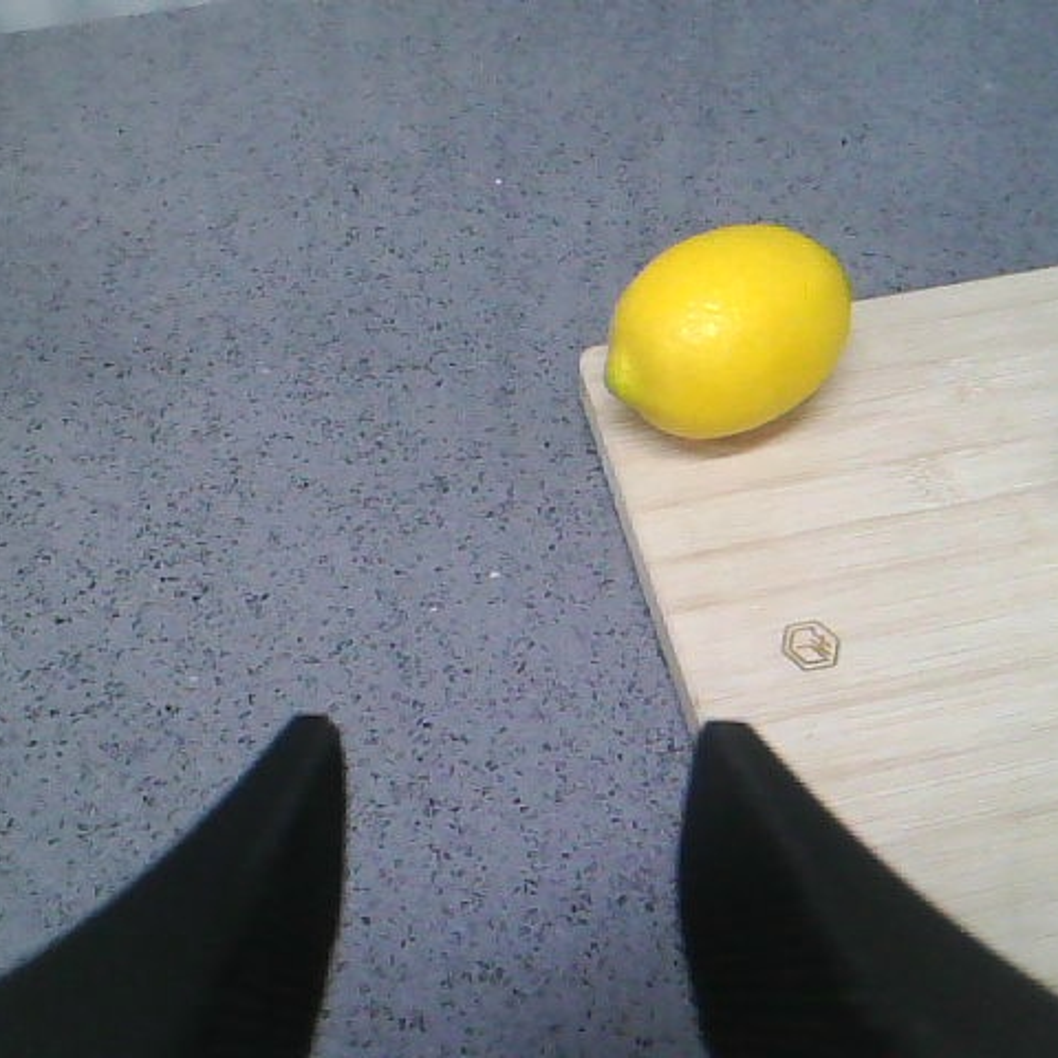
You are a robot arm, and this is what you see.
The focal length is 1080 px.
**Report the depth value at the lemon. (in centimetres) Leave out the unit.**
33.3

**Does the lemon have a width larger than 17 centimeters? Write 1 for yes and 0 for no.**
0

